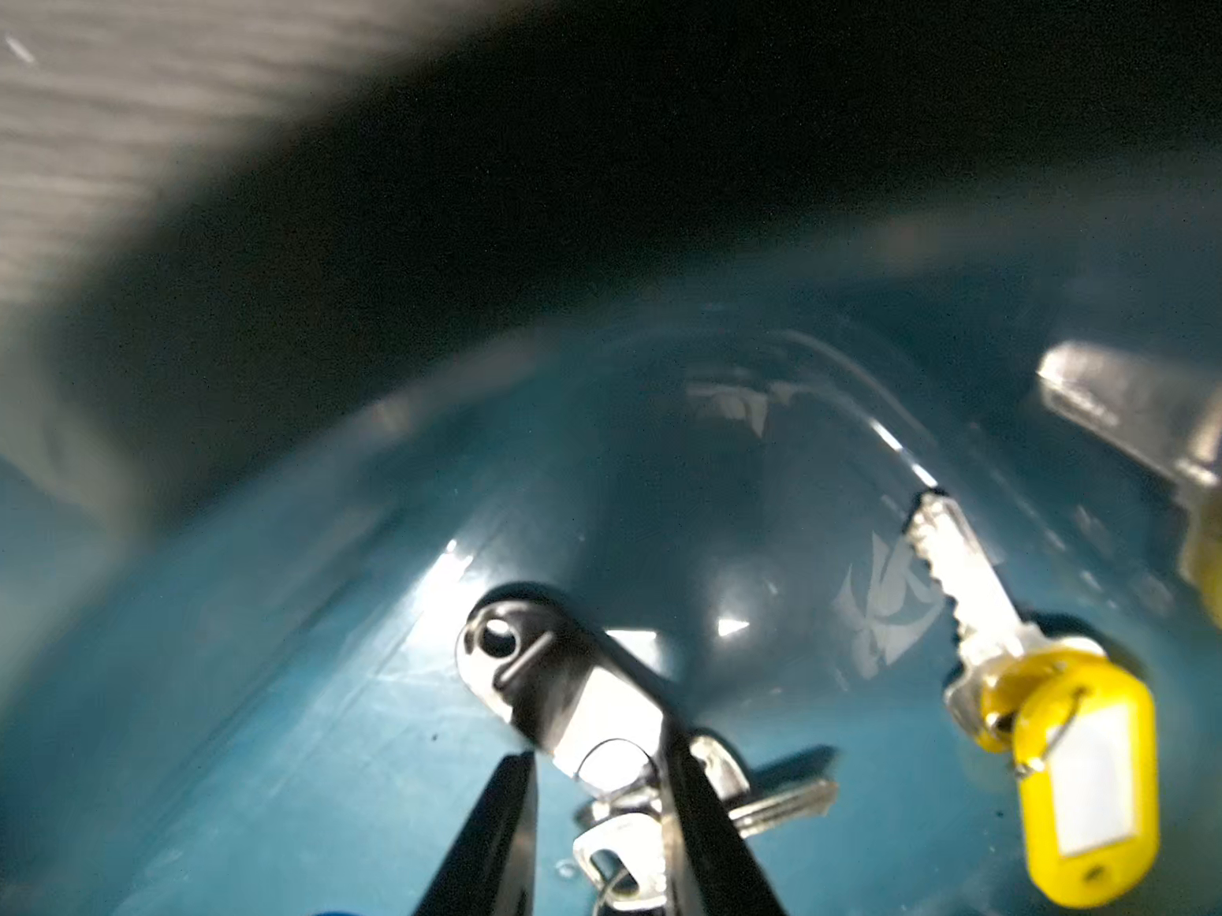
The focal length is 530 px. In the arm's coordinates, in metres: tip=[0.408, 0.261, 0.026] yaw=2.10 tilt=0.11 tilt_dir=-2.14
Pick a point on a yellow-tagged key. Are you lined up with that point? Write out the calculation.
Yellow-tagged key: pixel (1074, 779)
Going straight down, the gripper lands at: (620, 749)
Error right in the picture ~ 0.080 m
Error up in the picture ~ 0.003 m
Picture right, in the arm's axes = (cos(yaw), sin(yaw)) = (cos(2.10), sin(2.10)) = (-0.505, 0.863)
Picture up, in the arm's axes = (-sin(yaw), cos(yaw)) = (-0.863, -0.505)
Move = error right * picture right + error up * picture up = 0.080 * (-0.505, 0.863) + 0.003 * (-0.863, -0.505) = (-0.043, 0.068) m
New position = tip + move = (0.408, 0.261) + (-0.043, 0.068) = (0.365, 0.329) m
Length of the move = sqrt((-0.043)**2 + 0.068**2) = 0.080 m
Lined up (within 0.02 m)? 0.080 >= 0.02, so no
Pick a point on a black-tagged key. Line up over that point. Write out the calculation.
Black-tagged key: pixel (534, 663)
Going straight down, the gripper lands at: (620, 749)
Error right in the picture ~ -0.016 m
Error up in the picture ~ 0.016 m
Picture right, in the arm's axes = (cos(yaw), sin(yaw)) = (cos(2.10), sin(2.10)) = (-0.505, 0.863)
Picture up, in the arm's axes = (-sin(yaw), cos(yaw)) = (-0.863, -0.505)
Move = error right * picture right + error up * picture up = -0.016 * (-0.505, 0.863) + 0.016 * (-0.863, -0.505) = (-0.006, -0.022) m
New position = tip + move = (0.408, 0.261) + (-0.006, -0.022) = (0.402, 0.239) m
Length of the move = sqrt((-0.006)**2 + (-0.022)**2) = 0.023 m
Lined up before moving (within 0.02 m)? 0.023 >= 0.02, so no
